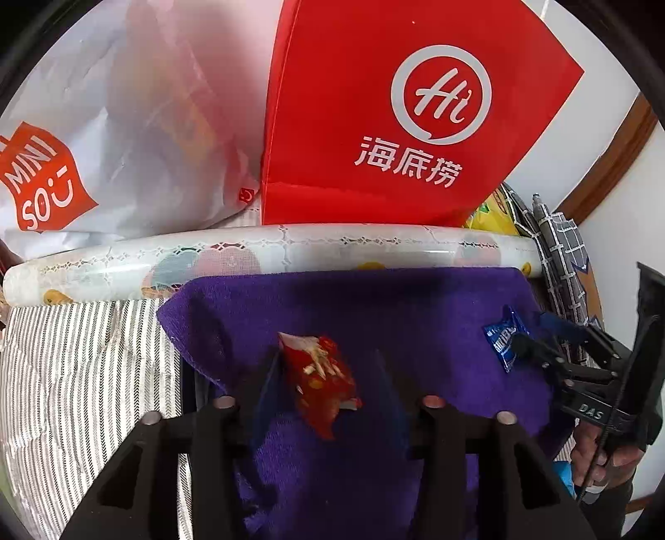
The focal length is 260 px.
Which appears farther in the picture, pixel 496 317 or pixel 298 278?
pixel 496 317

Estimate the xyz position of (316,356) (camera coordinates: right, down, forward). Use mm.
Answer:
(-7, 38, 142)

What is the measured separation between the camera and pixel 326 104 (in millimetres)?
132

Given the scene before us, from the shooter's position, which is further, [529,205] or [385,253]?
[529,205]

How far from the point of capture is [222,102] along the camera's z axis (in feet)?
0.598

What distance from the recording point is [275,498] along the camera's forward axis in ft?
0.357

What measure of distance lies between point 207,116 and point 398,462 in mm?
275

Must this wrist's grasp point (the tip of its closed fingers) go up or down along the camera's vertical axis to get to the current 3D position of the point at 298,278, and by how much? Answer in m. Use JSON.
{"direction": "up", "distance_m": 0.041}

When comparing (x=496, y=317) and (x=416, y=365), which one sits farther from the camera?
(x=496, y=317)

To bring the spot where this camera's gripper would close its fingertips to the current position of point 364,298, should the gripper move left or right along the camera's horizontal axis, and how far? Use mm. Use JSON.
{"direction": "right", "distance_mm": 27}

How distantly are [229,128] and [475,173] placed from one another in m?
0.221

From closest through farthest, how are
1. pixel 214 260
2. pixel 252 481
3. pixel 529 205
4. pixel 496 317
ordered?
pixel 252 481 → pixel 214 260 → pixel 496 317 → pixel 529 205

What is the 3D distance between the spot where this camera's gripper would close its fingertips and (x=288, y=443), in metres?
0.062

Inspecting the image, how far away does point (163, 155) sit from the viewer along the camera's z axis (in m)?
0.114

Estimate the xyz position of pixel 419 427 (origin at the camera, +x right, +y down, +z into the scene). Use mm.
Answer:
(28, 42, 66)

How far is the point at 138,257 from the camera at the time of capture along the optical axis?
0.129 metres

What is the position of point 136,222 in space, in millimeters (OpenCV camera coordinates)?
(-127, -44, 130)

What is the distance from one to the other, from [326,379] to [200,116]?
0.622 feet

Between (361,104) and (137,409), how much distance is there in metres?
0.247

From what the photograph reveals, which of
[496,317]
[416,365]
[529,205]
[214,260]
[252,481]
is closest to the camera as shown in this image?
[252,481]

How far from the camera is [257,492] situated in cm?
10.5

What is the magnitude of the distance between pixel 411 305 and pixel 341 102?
16.2 cm

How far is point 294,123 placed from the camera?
0.141m

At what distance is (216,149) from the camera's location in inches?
6.30

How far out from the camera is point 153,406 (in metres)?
0.123

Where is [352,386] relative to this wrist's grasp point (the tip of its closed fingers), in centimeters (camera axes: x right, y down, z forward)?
(1.5, 2.5, 1.8)

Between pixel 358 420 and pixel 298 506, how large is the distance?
0.069 metres
